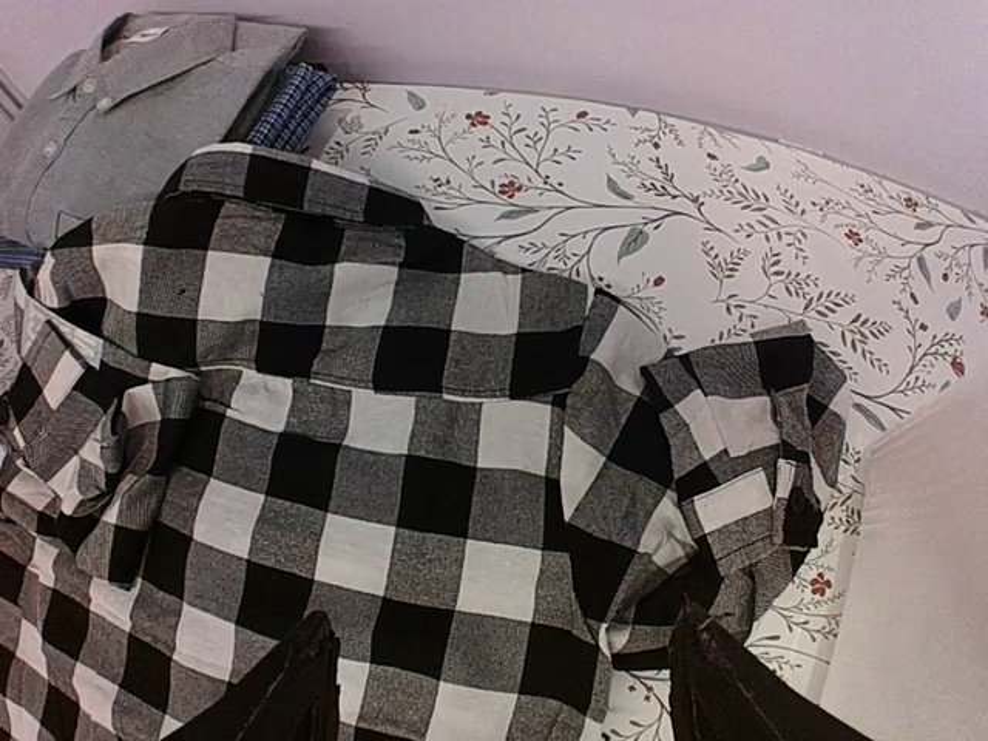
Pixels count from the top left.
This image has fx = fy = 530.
Prompt: Were the cloth at (108, 127) exchanged with an item placed at the very middle of the picture, in which direction, right or left, would the cloth at (108, 127) be carried?
Response: right

Prompt: Tapping the cloth at (108, 127) on its right edge sends it which way, toward the centre or away from the centre of the image?
Response: away from the centre

